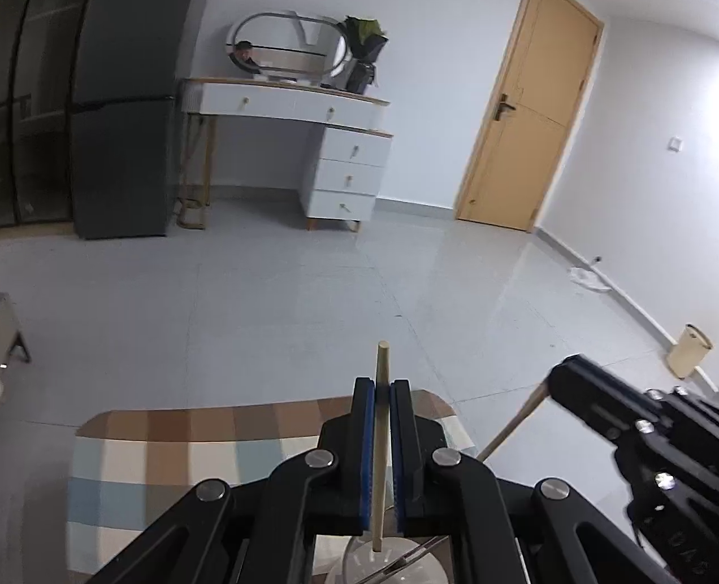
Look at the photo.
Input: Determine whether the checked cloth near <154, 462> is positioned farther from the camera than pixel <616, 340>. True or false?
Output: False.
Input: Determine whether pixel <268, 399> is positioned farther from the camera than pixel <403, 259>. True or false?
Output: False.
Input: Determine whether pixel <622, 223> is positioned farther from the camera than pixel <298, 500>. True or false?
Output: True.
